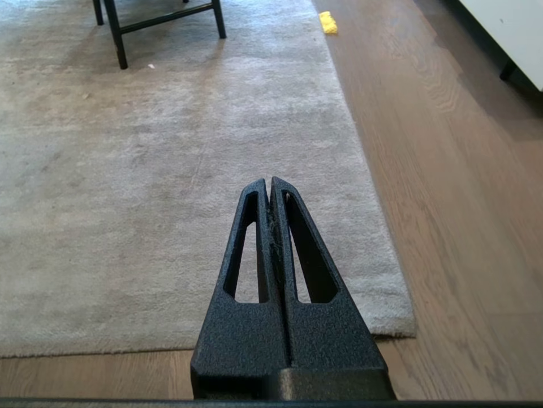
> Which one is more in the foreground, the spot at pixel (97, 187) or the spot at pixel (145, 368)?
the spot at pixel (145, 368)
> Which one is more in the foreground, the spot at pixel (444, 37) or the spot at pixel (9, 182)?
the spot at pixel (9, 182)
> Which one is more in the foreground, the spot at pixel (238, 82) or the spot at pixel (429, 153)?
the spot at pixel (429, 153)
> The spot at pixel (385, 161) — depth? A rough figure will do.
104 cm
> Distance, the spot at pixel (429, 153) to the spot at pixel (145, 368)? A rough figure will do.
91 cm
